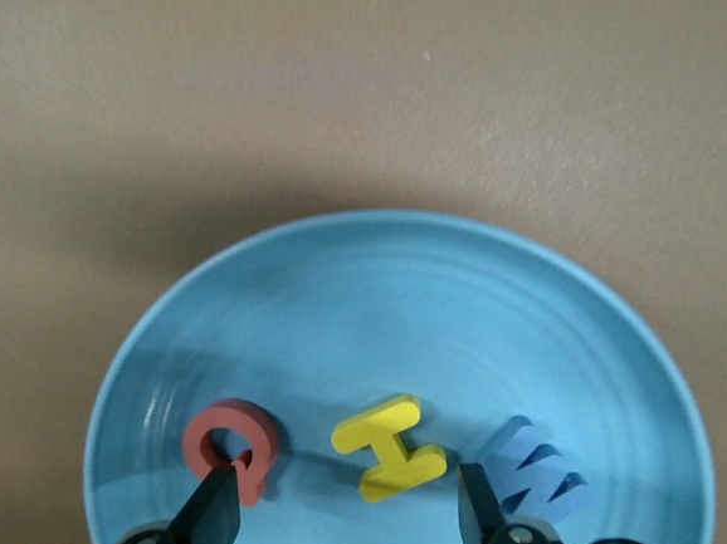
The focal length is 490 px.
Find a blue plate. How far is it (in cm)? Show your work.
Pixel: (325, 317)
Edge pixels: (92, 417), (690, 392)
Span in the image = √((690 − 92)² + (417 − 392)²) = 599 px
Real span ≈ 17.8 cm
Depth = focal length × real span ÷ span in the image = 490 × 17.8 ÷ 599 = 14.6 cm
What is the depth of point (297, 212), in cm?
15.8
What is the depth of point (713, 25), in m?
0.139
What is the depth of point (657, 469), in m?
0.155
